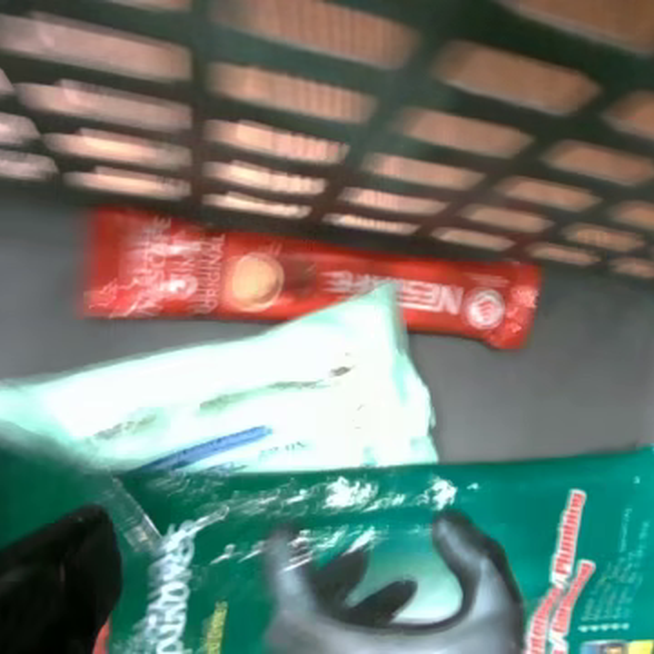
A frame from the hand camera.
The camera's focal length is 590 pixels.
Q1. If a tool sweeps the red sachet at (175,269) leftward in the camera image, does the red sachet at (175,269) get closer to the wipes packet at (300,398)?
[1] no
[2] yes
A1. 1

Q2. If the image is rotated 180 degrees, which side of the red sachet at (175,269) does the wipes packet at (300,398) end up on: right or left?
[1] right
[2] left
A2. 2

